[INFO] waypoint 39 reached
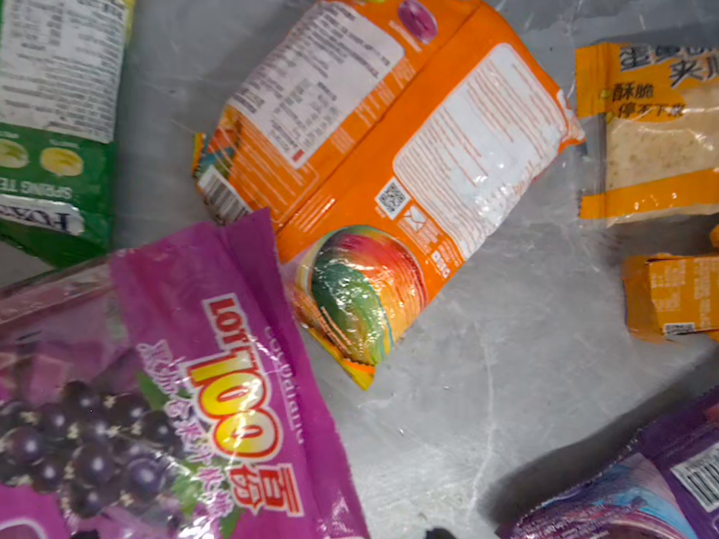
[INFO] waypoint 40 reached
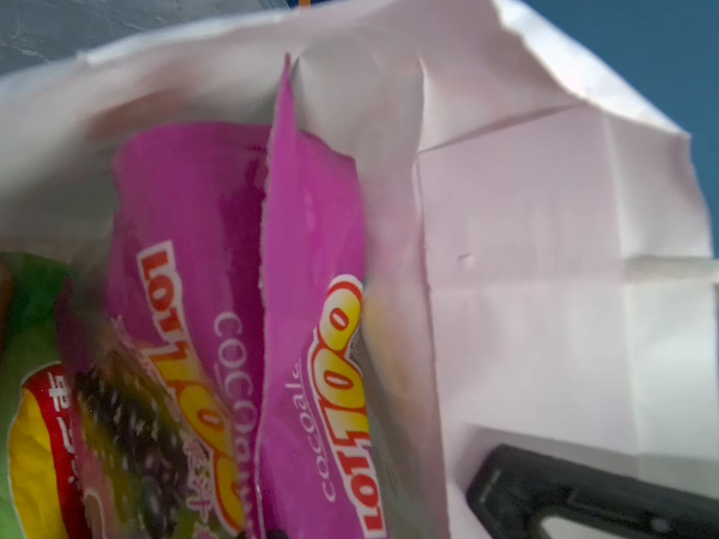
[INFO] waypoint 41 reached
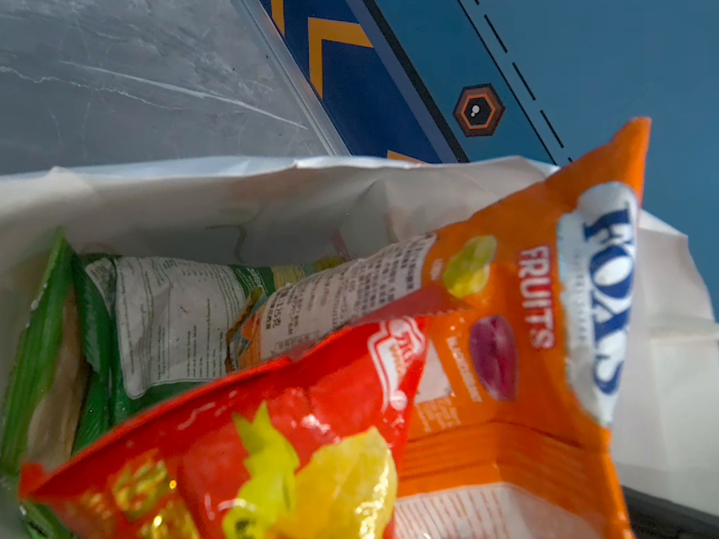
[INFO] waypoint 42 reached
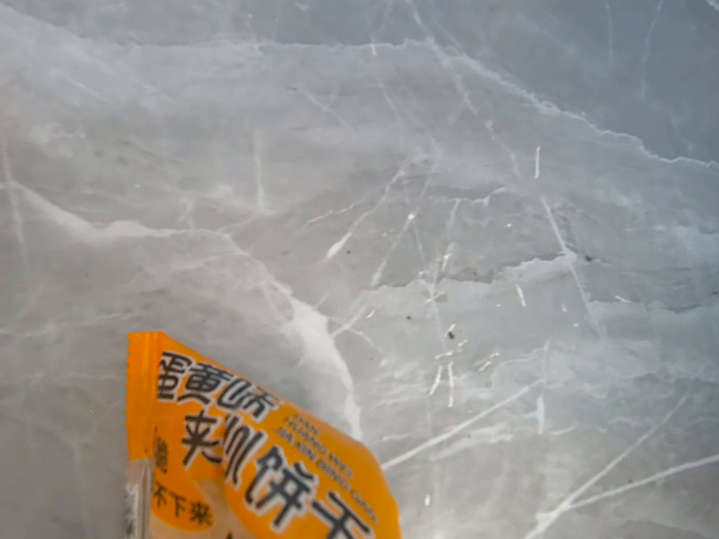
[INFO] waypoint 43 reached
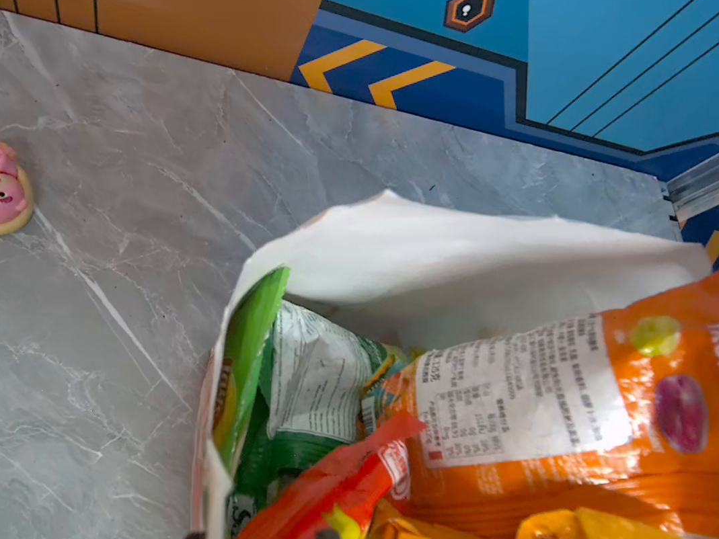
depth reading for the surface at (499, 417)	16 centimeters
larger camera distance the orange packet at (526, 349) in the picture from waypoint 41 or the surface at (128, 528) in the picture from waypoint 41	the orange packet at (526, 349) in the picture from waypoint 41
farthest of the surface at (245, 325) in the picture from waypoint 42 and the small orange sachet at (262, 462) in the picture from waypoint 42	the surface at (245, 325) in the picture from waypoint 42
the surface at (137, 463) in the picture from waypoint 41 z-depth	6 centimeters
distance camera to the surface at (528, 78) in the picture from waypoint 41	43 centimeters
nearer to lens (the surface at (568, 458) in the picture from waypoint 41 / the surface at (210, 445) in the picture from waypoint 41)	the surface at (210, 445) in the picture from waypoint 41
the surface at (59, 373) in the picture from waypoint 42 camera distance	10 centimeters
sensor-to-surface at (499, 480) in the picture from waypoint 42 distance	15 centimeters
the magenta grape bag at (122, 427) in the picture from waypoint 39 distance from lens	15 centimeters
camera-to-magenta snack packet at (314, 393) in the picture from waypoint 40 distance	10 centimeters
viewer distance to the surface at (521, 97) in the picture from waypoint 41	44 centimeters
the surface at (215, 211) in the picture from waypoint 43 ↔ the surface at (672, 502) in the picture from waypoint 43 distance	35 centimeters
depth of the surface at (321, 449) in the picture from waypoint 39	17 centimeters
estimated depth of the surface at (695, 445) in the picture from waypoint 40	11 centimeters
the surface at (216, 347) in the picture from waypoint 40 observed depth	9 centimeters
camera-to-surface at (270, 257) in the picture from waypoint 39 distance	17 centimeters
